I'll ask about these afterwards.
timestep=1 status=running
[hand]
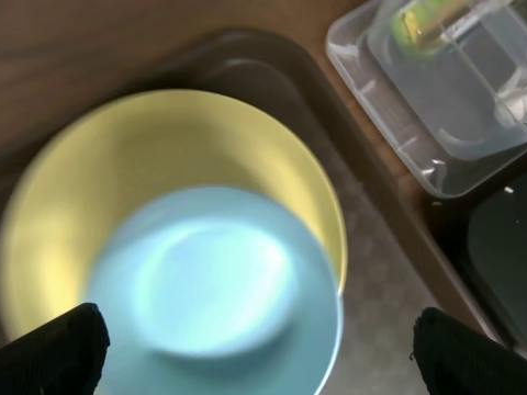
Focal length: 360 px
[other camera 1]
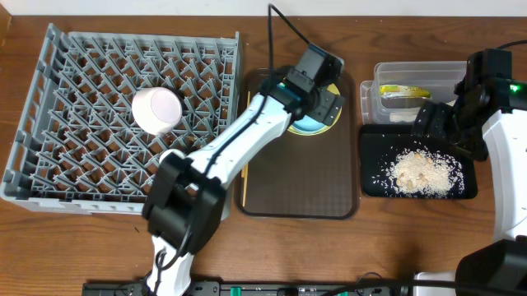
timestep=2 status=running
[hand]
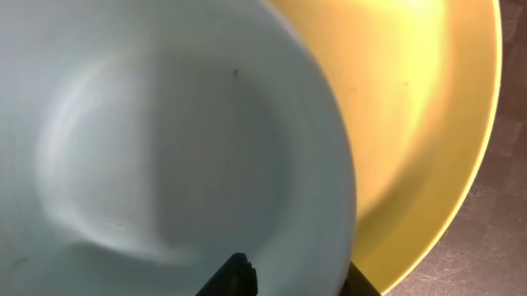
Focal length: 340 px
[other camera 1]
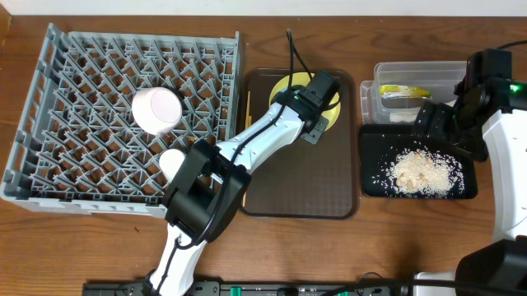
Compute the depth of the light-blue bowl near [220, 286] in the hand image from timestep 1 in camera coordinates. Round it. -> about 21 cm
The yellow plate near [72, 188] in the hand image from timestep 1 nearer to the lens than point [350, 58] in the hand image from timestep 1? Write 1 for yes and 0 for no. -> 1
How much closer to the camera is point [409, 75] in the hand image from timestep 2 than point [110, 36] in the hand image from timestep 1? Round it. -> 13 cm
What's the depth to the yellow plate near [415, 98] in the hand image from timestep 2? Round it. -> about 11 cm
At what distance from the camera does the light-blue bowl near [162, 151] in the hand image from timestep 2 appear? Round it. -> about 13 cm
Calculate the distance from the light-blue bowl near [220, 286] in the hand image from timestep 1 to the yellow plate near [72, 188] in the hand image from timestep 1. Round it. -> about 10 cm
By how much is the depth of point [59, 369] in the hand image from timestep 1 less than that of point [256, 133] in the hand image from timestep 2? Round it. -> 4 cm
